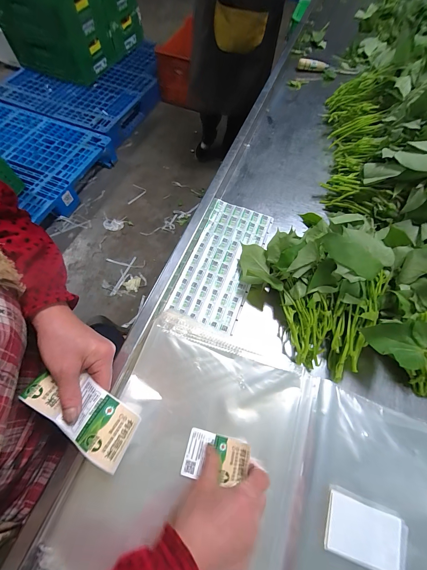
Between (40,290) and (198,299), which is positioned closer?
(40,290)

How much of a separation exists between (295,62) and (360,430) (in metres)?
1.09

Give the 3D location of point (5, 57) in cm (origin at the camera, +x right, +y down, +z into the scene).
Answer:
(-146.4, -160.2, 177.3)

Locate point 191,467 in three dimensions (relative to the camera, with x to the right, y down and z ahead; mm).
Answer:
(-29, 241, 333)

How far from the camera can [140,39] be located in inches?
70.80

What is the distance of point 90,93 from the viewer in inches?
62.50

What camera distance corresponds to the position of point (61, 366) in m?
0.27

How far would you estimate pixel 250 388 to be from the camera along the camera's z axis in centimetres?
38.0

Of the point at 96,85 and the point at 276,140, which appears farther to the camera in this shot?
the point at 96,85

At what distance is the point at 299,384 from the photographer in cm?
37.7

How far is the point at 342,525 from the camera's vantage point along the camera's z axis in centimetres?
30.5

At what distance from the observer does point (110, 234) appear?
1.39 meters

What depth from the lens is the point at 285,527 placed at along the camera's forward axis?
30.7 centimetres

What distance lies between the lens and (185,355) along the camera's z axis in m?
0.39

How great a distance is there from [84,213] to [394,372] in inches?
61.40

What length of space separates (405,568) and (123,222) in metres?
1.51

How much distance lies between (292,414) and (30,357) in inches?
14.64

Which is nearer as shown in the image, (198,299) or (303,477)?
(303,477)

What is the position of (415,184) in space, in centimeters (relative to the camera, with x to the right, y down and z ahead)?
(39.0, -19.4, 48.6)

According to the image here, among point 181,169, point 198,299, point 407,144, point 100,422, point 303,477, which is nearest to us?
point 100,422

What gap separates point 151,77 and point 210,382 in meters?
2.13

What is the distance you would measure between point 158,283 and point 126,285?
91.8 cm

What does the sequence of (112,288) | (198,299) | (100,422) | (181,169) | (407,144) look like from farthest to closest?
1. (181,169)
2. (112,288)
3. (407,144)
4. (198,299)
5. (100,422)
